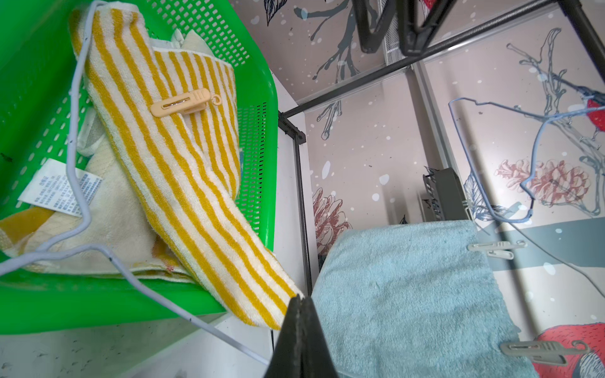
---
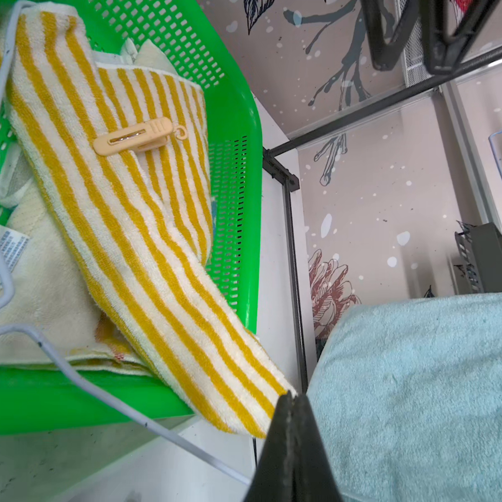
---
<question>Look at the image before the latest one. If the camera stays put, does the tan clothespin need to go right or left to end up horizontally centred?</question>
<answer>Right</answer>
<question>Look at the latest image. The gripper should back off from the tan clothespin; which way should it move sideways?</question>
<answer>Right</answer>
